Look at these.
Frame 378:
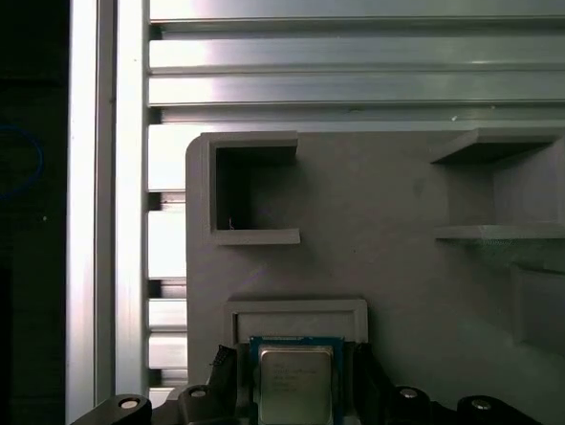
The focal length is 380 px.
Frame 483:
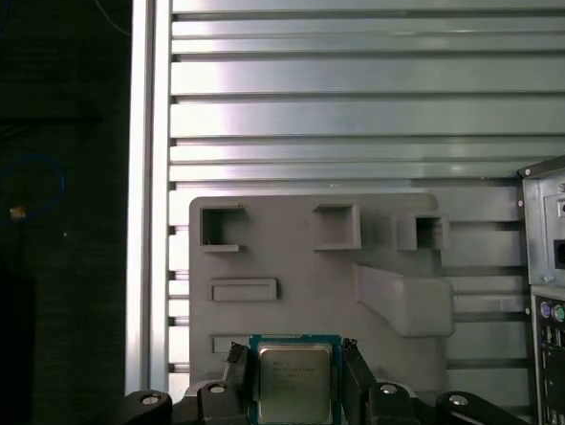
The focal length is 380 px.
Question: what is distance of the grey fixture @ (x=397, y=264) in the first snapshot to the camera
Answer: 166 millimeters

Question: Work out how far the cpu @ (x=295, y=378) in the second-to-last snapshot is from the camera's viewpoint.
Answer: 148 millimeters

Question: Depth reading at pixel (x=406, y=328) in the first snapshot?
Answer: 165 millimeters

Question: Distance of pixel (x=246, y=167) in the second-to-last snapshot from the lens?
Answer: 165 millimeters

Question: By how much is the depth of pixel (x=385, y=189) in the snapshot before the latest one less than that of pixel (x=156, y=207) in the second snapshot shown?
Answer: 169 millimeters

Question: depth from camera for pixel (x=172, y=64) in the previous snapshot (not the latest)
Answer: 175 millimeters

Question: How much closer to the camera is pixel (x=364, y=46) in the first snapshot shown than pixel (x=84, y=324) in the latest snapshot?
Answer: 964 millimeters

